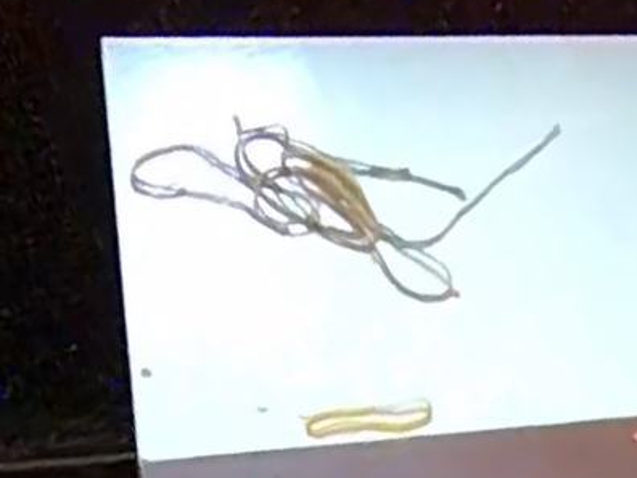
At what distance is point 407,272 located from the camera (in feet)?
1.71

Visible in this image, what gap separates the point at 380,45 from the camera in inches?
25.54

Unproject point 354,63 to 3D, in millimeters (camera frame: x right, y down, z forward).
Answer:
(21, -104, 639)

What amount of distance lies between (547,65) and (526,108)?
31 millimetres

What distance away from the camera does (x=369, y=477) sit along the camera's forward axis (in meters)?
0.42

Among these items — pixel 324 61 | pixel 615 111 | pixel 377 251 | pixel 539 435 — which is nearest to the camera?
pixel 539 435

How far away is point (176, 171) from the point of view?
1.790 ft

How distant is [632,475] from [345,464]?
12.1 centimetres

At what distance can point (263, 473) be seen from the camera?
0.42 meters

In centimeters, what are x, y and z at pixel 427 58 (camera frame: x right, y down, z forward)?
(6.6, -10.9, 65.5)

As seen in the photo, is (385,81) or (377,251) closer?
(377,251)

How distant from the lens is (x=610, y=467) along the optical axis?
1.450ft

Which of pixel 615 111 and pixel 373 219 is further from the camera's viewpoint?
pixel 615 111

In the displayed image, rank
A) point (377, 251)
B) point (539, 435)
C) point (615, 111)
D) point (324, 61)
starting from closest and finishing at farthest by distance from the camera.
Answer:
point (539, 435)
point (377, 251)
point (324, 61)
point (615, 111)

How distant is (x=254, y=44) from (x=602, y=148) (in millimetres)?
241

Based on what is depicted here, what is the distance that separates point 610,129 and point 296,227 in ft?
0.94

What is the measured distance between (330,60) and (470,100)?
0.09 metres

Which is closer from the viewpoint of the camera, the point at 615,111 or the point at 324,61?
the point at 324,61

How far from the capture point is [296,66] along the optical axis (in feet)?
2.05

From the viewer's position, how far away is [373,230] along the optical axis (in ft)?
1.75

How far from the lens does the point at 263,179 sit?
0.55 m

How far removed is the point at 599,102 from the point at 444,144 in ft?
0.40

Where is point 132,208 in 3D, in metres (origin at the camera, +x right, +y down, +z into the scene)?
(-0.093, -0.015, 0.539)
